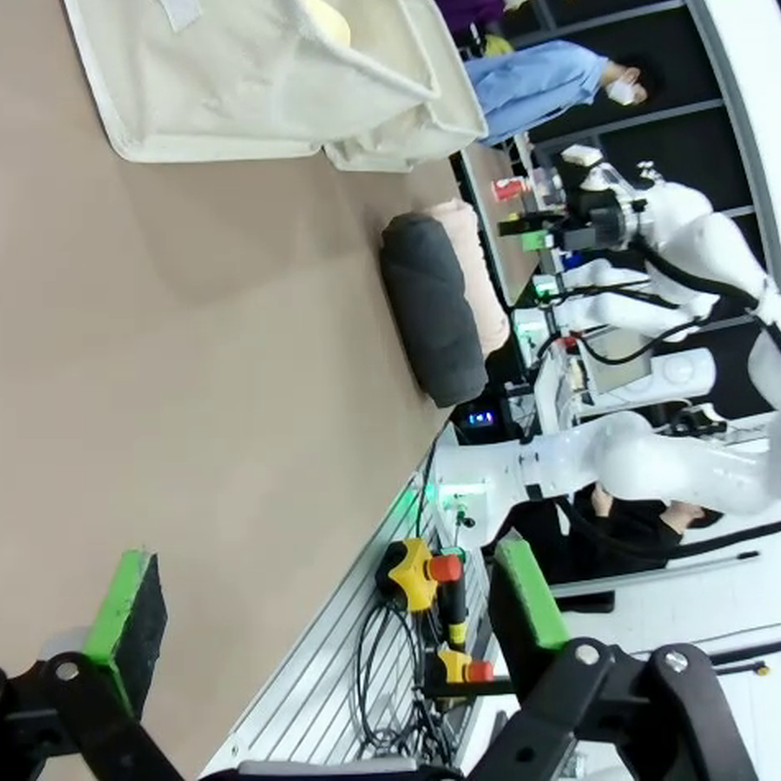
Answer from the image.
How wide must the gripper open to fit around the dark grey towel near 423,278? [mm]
76 millimetres.
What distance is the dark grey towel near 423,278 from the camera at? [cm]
60.2 centimetres.
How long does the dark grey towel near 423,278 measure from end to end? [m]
0.210 metres.
